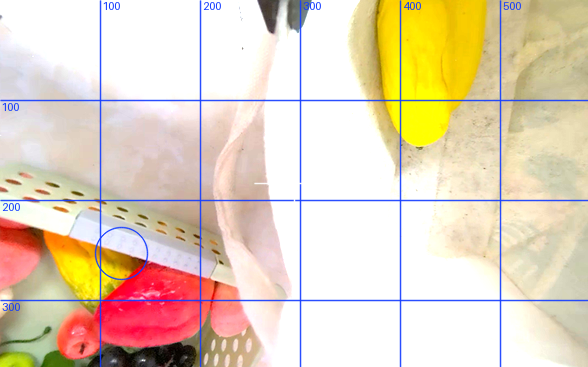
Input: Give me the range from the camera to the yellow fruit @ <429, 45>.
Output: 19.8 centimeters.
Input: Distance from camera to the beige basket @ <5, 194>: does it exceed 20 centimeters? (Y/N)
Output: N.
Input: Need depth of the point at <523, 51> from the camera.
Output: 21.1 centimeters.
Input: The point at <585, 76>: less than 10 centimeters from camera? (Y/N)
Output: N.
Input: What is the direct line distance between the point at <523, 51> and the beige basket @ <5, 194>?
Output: 33.9 centimeters.
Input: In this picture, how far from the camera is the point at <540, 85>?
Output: 20.2 centimeters.
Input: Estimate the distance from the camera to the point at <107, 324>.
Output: 16.2 centimeters.
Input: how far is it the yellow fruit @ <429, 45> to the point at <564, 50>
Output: 8.8 centimeters.
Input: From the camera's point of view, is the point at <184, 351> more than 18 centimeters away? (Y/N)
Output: Y.
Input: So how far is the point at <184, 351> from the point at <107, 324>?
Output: 11.0 centimeters.
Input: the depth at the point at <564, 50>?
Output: 18.9 centimeters.
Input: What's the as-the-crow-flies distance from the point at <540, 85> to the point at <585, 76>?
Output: 2.4 centimeters.
